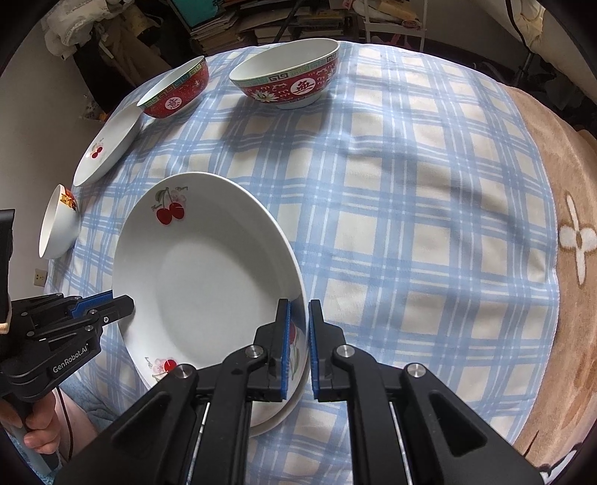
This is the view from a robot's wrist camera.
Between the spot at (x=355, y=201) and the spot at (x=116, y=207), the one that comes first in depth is the spot at (x=355, y=201).
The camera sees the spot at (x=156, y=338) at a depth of 0.164 metres.
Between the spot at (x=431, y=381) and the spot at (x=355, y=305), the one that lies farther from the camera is the spot at (x=355, y=305).
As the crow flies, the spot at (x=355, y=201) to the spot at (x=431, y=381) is 0.136 metres.
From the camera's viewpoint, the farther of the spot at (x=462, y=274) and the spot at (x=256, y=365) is the spot at (x=462, y=274).
